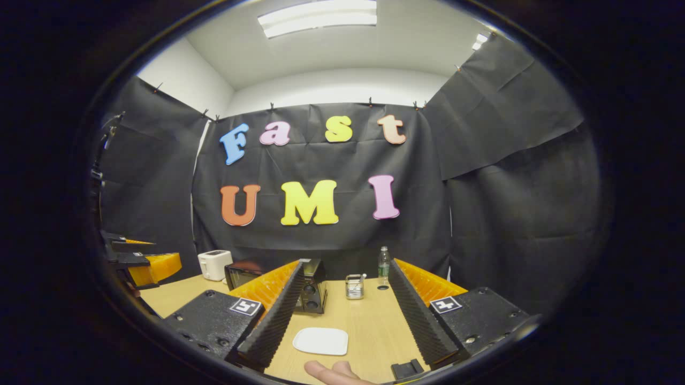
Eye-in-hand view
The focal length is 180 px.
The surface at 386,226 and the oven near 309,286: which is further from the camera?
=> surface at 386,226
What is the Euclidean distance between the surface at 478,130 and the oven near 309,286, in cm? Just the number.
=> 115.4
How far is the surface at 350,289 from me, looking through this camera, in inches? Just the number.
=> 23.8
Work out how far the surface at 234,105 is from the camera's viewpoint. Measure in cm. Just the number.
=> 161.9
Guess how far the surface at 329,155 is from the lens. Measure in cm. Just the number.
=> 112.9
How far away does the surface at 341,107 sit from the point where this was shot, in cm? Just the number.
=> 122.4
